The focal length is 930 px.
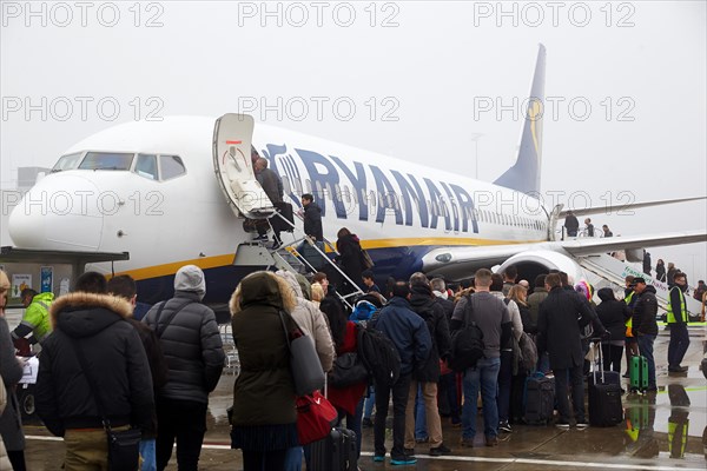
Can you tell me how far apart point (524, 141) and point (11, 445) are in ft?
91.3

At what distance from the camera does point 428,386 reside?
836 centimetres

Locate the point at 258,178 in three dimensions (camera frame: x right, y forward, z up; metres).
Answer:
(-1.24, 12.20, 0.75)

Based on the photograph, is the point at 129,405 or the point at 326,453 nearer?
the point at 129,405

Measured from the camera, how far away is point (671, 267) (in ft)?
90.0

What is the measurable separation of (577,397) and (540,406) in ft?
1.52

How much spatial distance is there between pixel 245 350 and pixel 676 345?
11.2 meters

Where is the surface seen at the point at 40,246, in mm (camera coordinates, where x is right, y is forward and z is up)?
(-3419, 10180, -122)

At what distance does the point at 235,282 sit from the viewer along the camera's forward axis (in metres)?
12.3

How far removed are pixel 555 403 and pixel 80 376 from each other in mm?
7057

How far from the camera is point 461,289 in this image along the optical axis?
1196cm

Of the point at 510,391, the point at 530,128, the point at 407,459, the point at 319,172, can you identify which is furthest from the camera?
the point at 530,128

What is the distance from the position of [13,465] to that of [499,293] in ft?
17.6

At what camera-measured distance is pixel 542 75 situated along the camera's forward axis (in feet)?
108

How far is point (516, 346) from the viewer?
988cm

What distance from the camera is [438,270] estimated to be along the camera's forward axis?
17781 millimetres

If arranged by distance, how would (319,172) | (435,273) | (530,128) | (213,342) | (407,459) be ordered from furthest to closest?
(530,128) > (435,273) > (319,172) > (407,459) > (213,342)

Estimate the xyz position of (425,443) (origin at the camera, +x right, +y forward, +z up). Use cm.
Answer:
(70, 901, -201)

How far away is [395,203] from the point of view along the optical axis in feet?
54.7

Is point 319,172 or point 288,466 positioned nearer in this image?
point 288,466

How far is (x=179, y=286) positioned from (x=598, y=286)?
60.4ft

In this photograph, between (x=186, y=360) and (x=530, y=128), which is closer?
(x=186, y=360)

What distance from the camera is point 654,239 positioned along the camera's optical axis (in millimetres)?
18656
